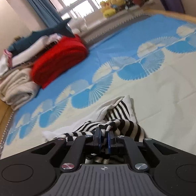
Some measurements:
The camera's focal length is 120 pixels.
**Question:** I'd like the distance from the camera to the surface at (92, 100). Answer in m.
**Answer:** About 0.576m from the camera.

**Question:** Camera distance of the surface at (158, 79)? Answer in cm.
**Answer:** Roughly 42.6cm from the viewpoint.

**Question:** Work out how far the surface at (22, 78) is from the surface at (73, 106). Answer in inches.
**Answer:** Roughly 32.4in.

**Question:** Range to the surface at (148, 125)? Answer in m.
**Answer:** About 0.333m.

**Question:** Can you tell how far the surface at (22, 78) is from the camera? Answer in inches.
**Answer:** The depth is 42.8in.

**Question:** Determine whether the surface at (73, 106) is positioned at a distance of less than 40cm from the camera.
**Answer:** no

